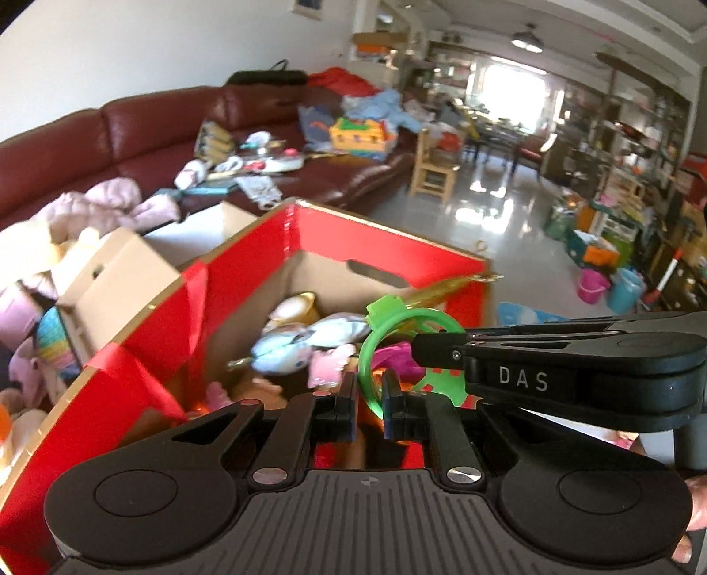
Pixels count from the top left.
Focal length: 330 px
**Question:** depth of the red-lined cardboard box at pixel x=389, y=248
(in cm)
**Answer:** 39.5 centimeters

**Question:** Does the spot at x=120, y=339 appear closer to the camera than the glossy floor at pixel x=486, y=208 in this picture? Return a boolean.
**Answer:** true

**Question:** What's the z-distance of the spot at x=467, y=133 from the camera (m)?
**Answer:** 3.021 meters

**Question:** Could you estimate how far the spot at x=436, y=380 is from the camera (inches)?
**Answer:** 5.9 inches

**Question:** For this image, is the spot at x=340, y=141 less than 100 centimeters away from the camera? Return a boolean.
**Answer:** false

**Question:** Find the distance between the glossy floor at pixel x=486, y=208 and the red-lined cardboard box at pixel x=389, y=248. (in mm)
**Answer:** 2795 millimeters

